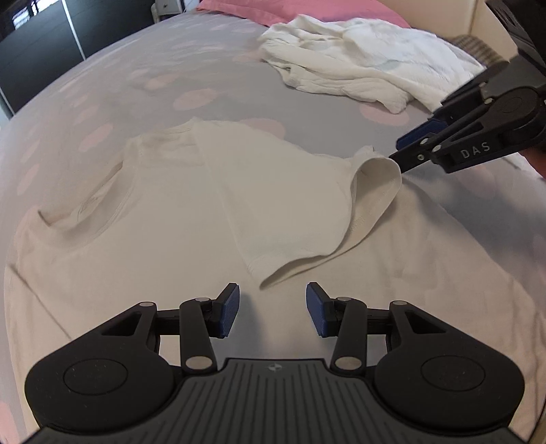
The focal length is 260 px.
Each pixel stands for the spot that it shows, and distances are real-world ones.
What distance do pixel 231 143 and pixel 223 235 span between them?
118 mm

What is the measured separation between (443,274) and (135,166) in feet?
1.090

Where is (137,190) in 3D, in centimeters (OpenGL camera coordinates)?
(-14.6, 4.1, -24.1)

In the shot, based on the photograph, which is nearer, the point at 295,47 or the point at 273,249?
the point at 273,249

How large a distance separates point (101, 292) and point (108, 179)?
14.7cm

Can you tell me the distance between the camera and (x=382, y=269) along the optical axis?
0.181m

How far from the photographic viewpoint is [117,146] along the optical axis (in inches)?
11.50

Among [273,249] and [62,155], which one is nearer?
[273,249]

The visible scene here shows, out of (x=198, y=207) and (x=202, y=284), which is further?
(x=198, y=207)

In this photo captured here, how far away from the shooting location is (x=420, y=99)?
28.7 centimetres

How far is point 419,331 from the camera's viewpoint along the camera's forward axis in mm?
78

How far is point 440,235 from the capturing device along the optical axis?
0.193 meters

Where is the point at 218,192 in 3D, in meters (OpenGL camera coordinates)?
(-0.052, 0.033, -0.231)

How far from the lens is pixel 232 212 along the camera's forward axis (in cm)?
21.8

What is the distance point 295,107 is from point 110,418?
33.7 cm

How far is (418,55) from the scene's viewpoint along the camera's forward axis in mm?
318

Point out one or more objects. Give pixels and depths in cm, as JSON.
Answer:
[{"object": "cream T-shirt", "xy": [154, 211], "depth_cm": 22.4}]

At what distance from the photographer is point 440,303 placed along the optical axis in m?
0.162
